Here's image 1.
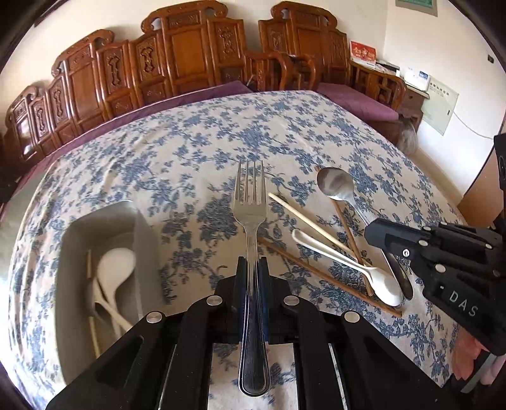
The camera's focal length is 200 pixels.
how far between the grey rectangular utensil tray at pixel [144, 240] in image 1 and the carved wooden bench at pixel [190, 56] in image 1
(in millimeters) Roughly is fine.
1179 mm
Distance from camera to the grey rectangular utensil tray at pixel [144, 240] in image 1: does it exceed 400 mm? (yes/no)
No
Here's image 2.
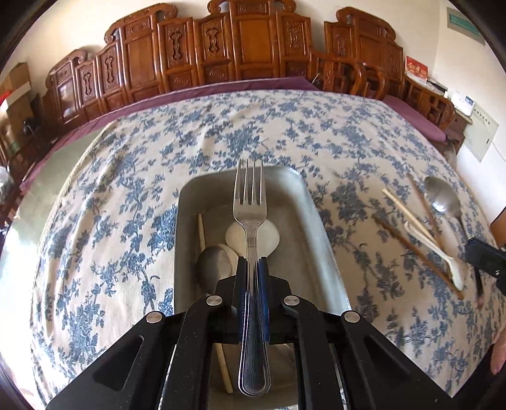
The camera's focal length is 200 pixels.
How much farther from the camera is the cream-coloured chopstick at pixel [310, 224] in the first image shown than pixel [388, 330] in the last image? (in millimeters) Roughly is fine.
87 mm
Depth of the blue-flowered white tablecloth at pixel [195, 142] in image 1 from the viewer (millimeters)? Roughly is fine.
347 mm
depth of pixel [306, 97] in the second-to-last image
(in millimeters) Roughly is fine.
523 mm
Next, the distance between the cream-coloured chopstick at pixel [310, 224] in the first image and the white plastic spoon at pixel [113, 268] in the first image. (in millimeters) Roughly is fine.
229 mm
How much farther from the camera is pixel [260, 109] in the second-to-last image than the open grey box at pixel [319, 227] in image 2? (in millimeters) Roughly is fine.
288 mm
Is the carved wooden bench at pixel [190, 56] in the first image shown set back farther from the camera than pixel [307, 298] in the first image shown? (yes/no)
Yes
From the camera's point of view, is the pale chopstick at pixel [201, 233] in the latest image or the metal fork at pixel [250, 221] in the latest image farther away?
The pale chopstick
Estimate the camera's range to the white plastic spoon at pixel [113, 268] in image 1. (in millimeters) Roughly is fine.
163 mm
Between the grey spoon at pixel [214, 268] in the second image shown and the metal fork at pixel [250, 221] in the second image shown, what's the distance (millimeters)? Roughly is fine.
64 mm
